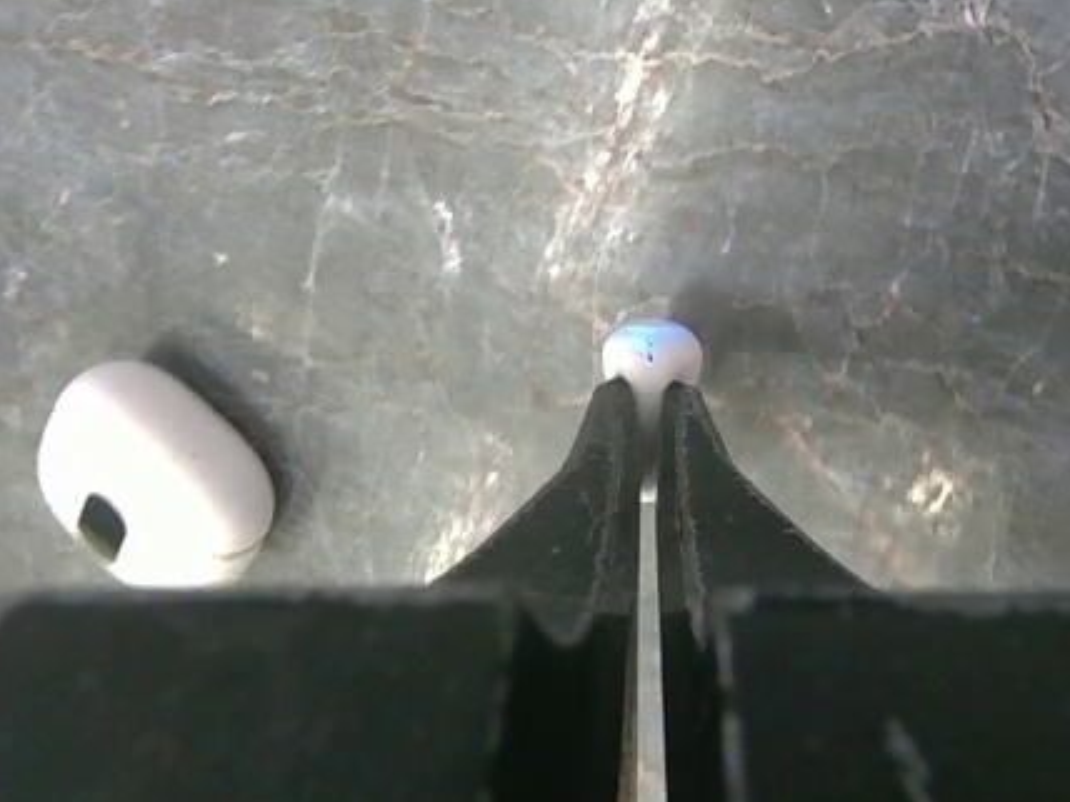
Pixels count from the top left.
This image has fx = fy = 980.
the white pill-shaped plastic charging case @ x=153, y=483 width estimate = 5.2 cm
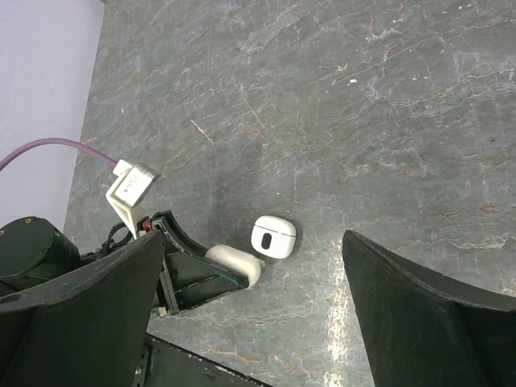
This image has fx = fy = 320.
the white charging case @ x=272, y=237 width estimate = 5.2 cm
